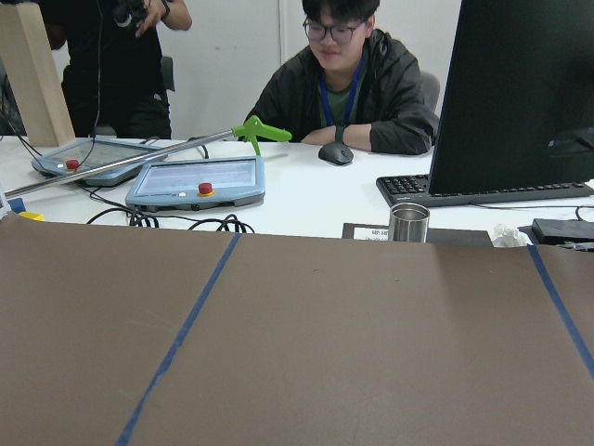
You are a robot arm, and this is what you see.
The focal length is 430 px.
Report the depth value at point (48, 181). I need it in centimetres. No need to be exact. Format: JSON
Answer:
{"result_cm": 97}
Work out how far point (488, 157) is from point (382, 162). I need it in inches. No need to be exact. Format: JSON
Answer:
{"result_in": 20}
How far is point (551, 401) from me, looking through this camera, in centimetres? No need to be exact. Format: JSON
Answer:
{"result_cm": 37}
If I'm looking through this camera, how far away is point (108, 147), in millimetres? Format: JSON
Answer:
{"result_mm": 1187}
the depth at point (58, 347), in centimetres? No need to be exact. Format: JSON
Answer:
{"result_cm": 44}
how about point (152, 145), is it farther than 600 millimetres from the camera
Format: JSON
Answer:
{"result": true}
